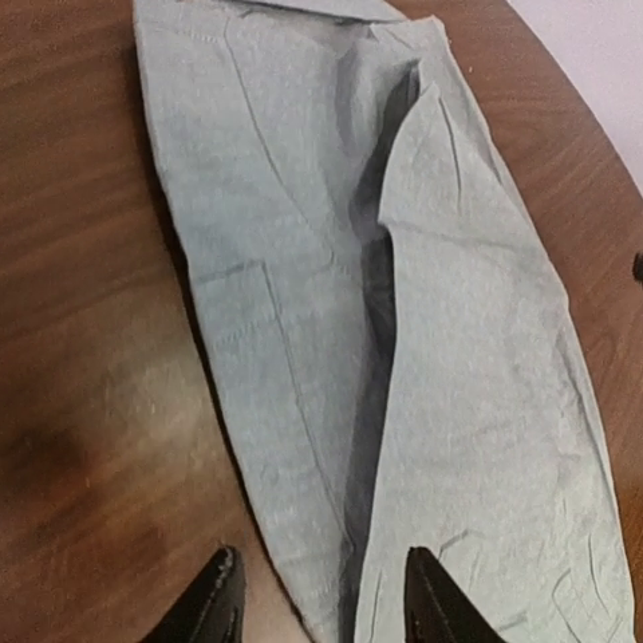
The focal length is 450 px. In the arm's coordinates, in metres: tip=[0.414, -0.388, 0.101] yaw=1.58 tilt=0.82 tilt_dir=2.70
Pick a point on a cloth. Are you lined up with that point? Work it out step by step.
Cloth: pixel (405, 391)
Spot straight below the gripper: (232, 522)
Error right in the picture ~ 0.074 m
Error up in the picture ~ 0.057 m
Picture right, in the arm's axes = (cos(yaw), sin(yaw)) = (cos(1.58), sin(1.58)) = (-0.009, 1.000)
Picture up, in the arm's axes = (-sin(yaw), cos(yaw)) = (-1.000, -0.009)
Move = error right * picture right + error up * picture up = 0.074 * (-0.009, 1.000) + 0.057 * (-1.000, -0.009) = (-0.058, 0.073) m
Target = tip + move = (0.414, -0.388) + (-0.058, 0.073) = (0.356, -0.315) m
Distance to move = sqrt((-0.058)**2 + 0.073**2) = 0.093 m
Lined up (within 0.02 m)? 0.093 >= 0.02, so no
